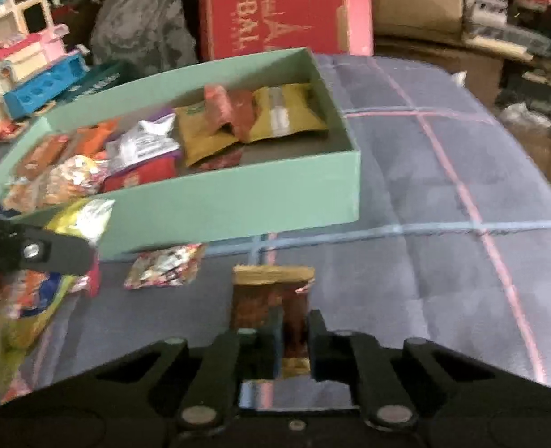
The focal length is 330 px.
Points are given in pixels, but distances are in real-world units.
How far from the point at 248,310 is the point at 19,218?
7.91 inches

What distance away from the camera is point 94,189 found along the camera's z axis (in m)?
0.279

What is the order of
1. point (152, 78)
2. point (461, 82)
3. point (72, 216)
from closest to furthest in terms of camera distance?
point (72, 216) → point (152, 78) → point (461, 82)

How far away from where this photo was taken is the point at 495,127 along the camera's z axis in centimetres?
31.4

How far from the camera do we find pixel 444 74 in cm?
44.5

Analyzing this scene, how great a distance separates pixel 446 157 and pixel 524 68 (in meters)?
0.609

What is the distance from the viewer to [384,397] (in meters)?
0.058

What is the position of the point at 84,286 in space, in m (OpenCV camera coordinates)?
(-0.143, 0.045, 0.215)

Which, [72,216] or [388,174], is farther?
[388,174]

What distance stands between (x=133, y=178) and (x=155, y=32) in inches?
34.32

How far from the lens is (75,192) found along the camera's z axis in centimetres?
25.9

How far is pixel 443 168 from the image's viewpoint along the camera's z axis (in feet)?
0.850

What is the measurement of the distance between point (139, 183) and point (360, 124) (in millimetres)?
217

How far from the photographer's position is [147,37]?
0.897 meters

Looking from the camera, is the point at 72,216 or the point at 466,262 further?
the point at 466,262

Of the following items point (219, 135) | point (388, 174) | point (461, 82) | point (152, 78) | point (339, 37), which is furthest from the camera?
point (461, 82)

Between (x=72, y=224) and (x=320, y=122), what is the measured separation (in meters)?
0.230

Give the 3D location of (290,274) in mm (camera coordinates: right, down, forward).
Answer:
(7, 24, 157)

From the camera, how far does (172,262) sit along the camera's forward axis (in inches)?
8.30

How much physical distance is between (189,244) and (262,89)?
0.227 meters

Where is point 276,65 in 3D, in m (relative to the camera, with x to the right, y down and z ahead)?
(-0.001, -0.191, 0.369)

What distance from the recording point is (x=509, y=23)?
1.597ft

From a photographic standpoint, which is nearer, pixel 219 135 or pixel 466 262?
pixel 466 262
